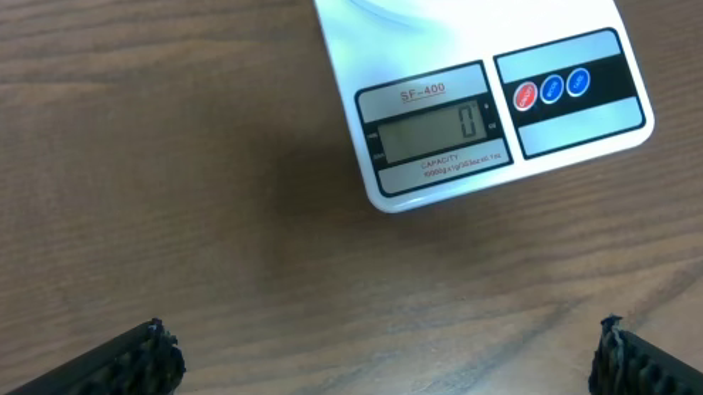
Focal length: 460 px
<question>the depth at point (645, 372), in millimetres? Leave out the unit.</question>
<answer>79</answer>
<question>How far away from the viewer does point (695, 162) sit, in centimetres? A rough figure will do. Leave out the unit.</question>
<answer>23</answer>
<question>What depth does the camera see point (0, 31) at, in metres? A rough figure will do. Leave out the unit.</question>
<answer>0.27</answer>
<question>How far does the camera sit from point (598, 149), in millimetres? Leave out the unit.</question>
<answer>220</answer>
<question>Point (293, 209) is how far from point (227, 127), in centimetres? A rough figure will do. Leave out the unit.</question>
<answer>6</answer>
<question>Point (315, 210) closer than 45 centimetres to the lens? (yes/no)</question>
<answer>Yes</answer>
